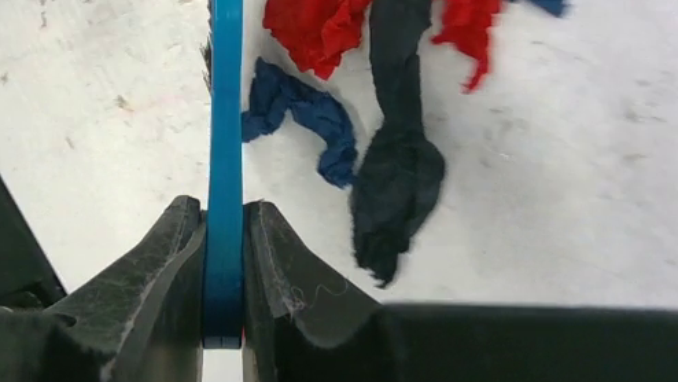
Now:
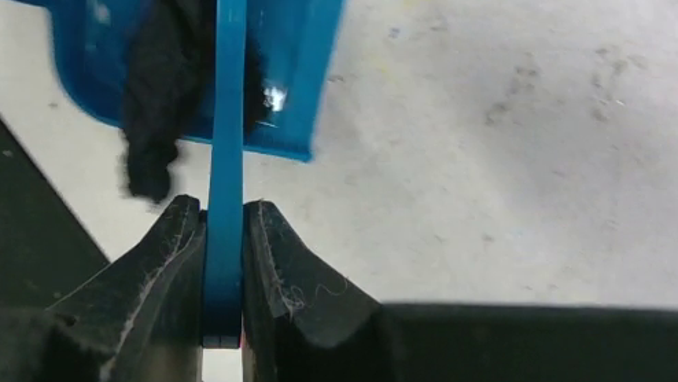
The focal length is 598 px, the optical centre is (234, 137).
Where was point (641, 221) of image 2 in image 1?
[506, 254]
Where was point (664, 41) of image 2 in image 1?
[543, 111]
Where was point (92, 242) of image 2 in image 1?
[18, 215]
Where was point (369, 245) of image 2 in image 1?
hidden
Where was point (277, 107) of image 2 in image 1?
hidden
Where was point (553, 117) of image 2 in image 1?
[450, 159]
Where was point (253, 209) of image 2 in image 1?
on the gripper
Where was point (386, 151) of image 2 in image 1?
[309, 168]
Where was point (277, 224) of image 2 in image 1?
on the gripper
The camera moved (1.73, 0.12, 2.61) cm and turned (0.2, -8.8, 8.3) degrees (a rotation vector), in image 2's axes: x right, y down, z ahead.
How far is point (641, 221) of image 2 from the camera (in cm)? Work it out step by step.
Match in image 1: (506, 254)
Lens distortion: small
Corrected for the turn = (506, 254) rotated by (-0.2, 8.8, -8.3) degrees = (642, 216)
Disparity in y = 216 - 221 = -5 px, too small to triangulate
Depth by eye ≈ 23.4 cm
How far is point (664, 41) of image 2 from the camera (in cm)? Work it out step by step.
Match in image 1: (543, 111)
Lens distortion: too large to triangulate
Depth by eye ≈ 20.6 cm
